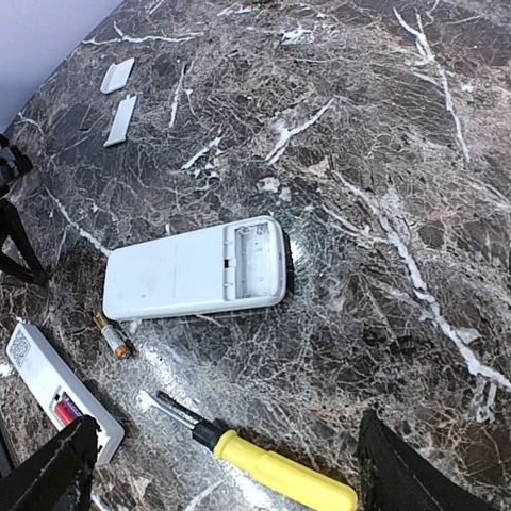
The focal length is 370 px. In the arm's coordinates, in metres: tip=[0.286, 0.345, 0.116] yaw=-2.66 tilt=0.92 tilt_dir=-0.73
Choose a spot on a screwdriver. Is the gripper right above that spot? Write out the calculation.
Screwdriver: at (292, 479)
Where the gripper would land: (310, 418)
Offset right in the picture ≈ -0.007 m
Offset up in the picture ≈ -0.033 m
Picture right, in the arm's axes = (cos(yaw), sin(yaw)) = (cos(-2.66), sin(-2.66)) = (-0.886, -0.463)
Picture up, in the arm's axes = (-sin(yaw), cos(yaw)) = (0.463, -0.886)
Move = offset right · picture right + offset up · picture up = -0.007 · (-0.886, -0.463) + (-0.033) · (0.463, -0.886) = (-0.009, 0.032) m
Goal = tip + move = (0.286, 0.345) + (-0.009, 0.032) = (0.277, 0.377) m
Distance to move = √((-0.009)² + 0.032²) = 0.033 m
Lined up (within 0.02 m)? 0.033 ≥ 0.02, so no
